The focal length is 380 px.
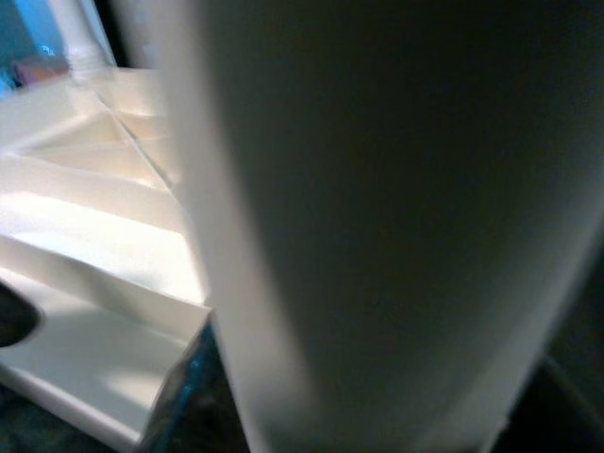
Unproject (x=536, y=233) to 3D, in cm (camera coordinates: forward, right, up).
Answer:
(6.5, 4.0, -0.2)

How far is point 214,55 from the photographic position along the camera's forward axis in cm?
4.1

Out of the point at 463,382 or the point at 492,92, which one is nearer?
the point at 492,92

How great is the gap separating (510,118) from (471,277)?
0.025 metres

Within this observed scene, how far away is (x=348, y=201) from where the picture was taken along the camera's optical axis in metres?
0.048

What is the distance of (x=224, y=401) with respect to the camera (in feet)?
0.208

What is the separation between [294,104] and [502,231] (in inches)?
1.60

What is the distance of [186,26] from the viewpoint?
0.137ft

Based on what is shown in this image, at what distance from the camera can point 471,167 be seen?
0.049 meters

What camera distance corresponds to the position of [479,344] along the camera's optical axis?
6.3 cm

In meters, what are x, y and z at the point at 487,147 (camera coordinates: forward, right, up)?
(0.048, 0.023, 0.009)

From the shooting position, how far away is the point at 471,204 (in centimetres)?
5.3

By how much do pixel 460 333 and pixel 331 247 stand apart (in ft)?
0.089

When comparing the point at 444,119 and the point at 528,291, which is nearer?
the point at 444,119

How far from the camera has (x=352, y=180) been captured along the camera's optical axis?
46 millimetres
